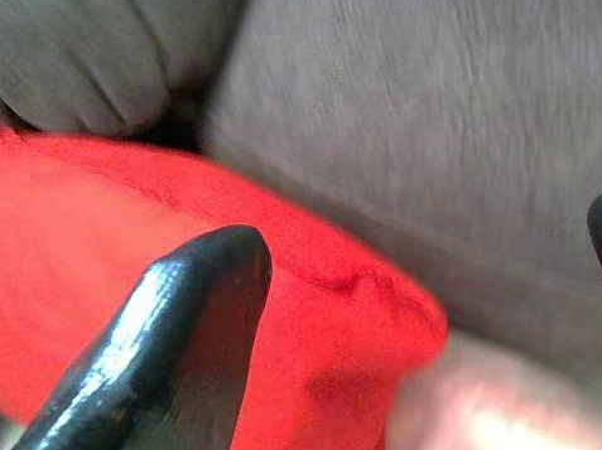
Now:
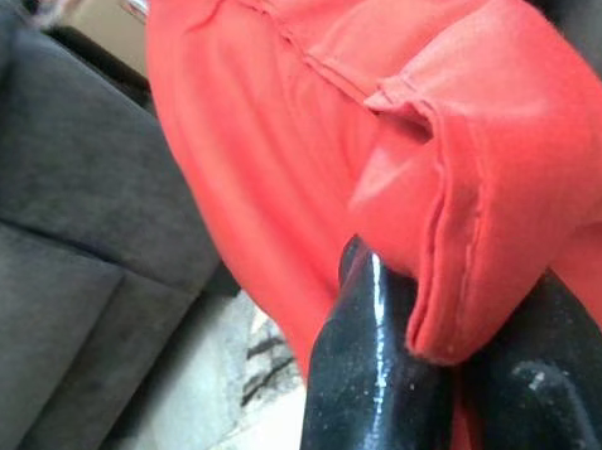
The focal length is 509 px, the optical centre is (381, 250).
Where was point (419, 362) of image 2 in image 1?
moved
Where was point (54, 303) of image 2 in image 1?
out of view
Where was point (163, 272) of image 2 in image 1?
out of view
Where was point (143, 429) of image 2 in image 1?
out of view
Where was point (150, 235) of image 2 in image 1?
out of view
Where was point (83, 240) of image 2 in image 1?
out of view
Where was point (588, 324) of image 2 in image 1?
on the gripper
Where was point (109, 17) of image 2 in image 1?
out of view
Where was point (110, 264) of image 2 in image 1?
out of view
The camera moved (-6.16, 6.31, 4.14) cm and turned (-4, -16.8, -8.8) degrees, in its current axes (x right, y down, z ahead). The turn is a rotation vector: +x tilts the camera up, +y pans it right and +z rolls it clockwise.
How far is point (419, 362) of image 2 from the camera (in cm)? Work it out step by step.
Match in image 1: it moved, so can't triangulate
Depth by eye: about 5.8 cm
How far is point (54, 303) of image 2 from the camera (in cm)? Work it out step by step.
Match in image 1: out of view, so can't triangulate
Depth by eye: about 75.4 cm
